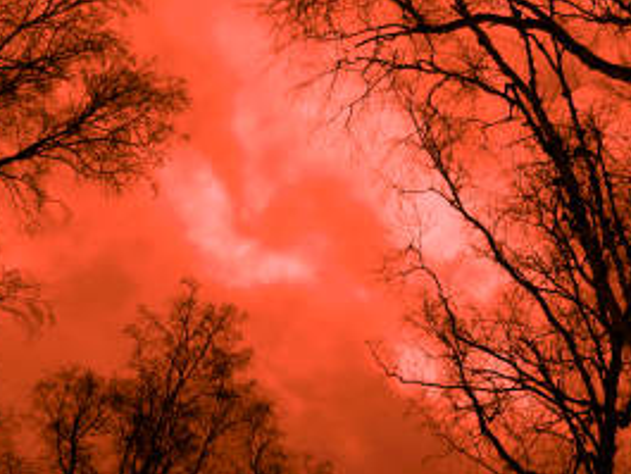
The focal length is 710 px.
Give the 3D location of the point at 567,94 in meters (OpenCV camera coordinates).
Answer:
(1.77, -0.97, 5.00)

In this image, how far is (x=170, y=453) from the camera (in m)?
12.1

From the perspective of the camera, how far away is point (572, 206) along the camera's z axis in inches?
197

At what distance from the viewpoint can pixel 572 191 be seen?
498 cm

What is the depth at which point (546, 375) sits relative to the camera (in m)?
4.89

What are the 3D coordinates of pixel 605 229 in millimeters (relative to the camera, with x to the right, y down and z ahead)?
(2024, -39, 4816)

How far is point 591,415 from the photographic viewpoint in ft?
14.6

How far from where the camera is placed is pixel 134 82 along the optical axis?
26.5 ft

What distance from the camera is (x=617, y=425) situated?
4.17 m

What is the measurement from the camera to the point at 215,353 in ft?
43.2

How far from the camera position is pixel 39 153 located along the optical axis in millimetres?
7605

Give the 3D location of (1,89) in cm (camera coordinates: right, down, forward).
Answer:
(-293, -132, 740)
